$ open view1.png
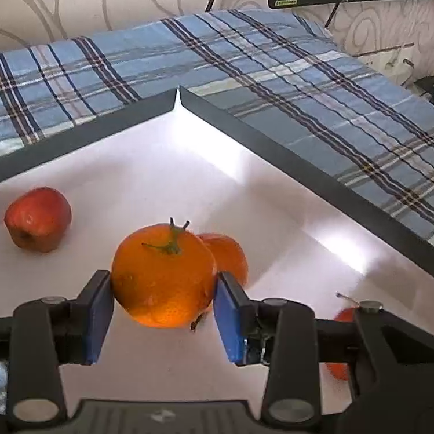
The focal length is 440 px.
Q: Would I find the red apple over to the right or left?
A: left
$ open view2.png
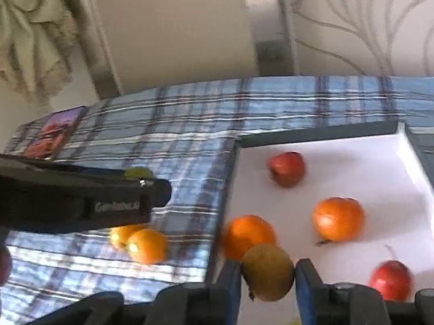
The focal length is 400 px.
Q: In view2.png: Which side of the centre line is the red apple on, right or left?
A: right
